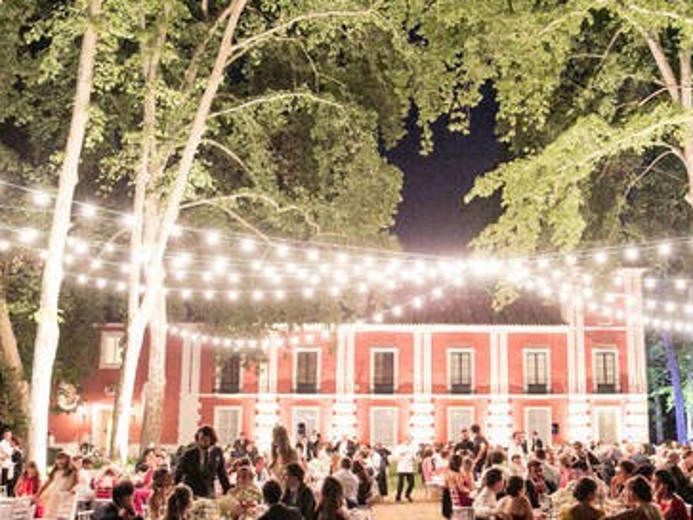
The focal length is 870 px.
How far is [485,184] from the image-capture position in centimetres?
1456

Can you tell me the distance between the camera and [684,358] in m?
35.7

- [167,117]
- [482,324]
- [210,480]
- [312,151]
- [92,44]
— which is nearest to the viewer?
[210,480]

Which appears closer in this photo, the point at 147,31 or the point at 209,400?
the point at 147,31

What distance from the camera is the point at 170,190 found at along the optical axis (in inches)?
634

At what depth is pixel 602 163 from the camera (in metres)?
21.0

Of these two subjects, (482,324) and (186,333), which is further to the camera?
(482,324)

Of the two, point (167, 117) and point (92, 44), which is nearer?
point (92, 44)

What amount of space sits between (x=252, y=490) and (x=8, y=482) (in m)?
8.07

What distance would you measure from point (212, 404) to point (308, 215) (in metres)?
15.9

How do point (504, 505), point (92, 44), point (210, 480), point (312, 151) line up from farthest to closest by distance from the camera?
point (312, 151), point (92, 44), point (210, 480), point (504, 505)

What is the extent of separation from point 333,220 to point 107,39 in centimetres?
685

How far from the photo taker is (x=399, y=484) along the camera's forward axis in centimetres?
1667

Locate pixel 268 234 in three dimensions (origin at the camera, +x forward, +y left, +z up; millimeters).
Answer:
(20487, 1802, 596)

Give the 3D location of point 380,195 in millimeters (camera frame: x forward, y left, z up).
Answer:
(18872, -762, 1386)

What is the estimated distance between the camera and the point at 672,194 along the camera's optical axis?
24.1 m

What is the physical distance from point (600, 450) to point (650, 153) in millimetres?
11598

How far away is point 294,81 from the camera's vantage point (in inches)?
726

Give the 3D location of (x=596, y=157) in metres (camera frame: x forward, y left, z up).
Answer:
(14.24, -4.18, 1.71)

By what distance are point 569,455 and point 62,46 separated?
10538mm

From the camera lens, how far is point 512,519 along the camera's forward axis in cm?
672

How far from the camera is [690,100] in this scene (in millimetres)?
15693

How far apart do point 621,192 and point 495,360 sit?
11.5 m
